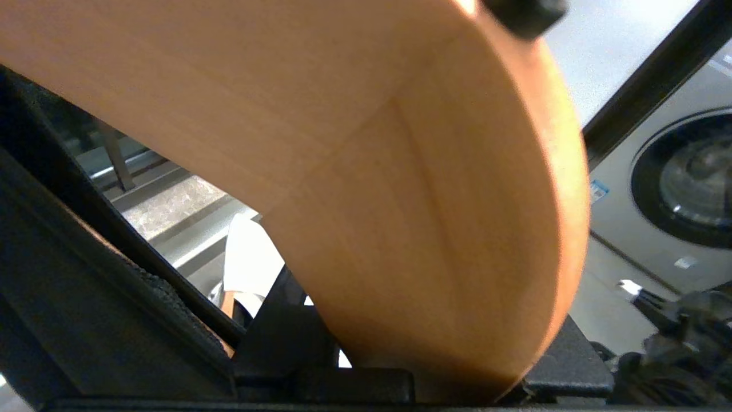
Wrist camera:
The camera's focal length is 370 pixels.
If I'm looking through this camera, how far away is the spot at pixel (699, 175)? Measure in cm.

110.6cm

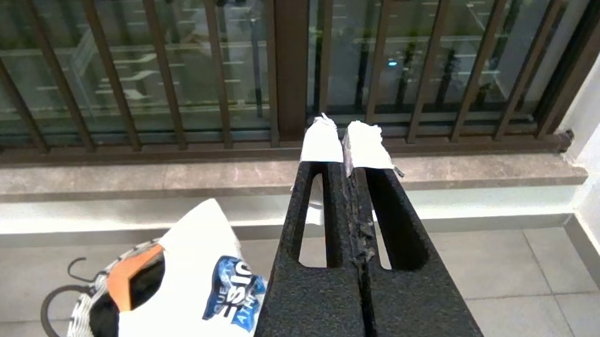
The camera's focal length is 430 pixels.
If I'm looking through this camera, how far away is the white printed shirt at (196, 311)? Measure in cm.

85.1cm

